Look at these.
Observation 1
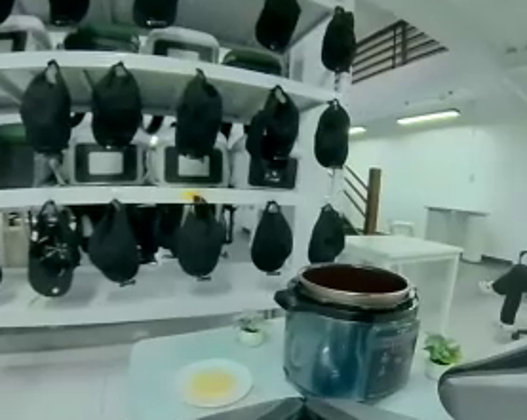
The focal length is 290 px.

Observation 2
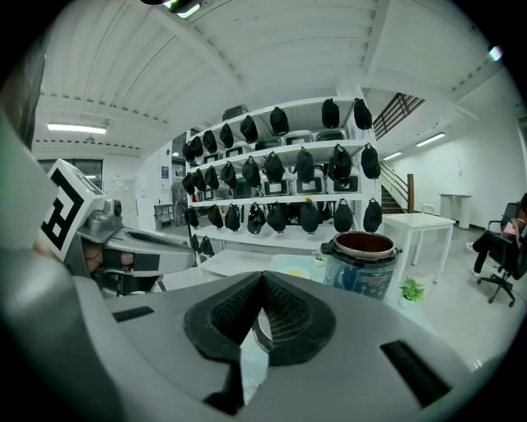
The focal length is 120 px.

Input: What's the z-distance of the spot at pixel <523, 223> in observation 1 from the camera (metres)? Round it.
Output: The distance between the lens and the spot at pixel <523, 223> in observation 1 is 3.1m.
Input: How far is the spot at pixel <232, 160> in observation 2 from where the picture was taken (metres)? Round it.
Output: The camera's distance to the spot at pixel <232, 160> in observation 2 comes out to 1.2m.
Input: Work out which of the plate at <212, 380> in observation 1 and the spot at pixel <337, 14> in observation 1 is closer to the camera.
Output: Weighing the plate at <212, 380> in observation 1 against the spot at pixel <337, 14> in observation 1 for camera distance, the nearer is the plate at <212, 380> in observation 1.
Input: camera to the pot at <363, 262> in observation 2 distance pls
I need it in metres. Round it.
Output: The pot at <363, 262> in observation 2 is at a depth of 0.3m.
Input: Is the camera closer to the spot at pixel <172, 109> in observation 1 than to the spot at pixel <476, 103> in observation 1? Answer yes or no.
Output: yes
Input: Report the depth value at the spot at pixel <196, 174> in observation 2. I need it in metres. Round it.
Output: The spot at pixel <196, 174> in observation 2 lies at roughly 1.3m from the camera.
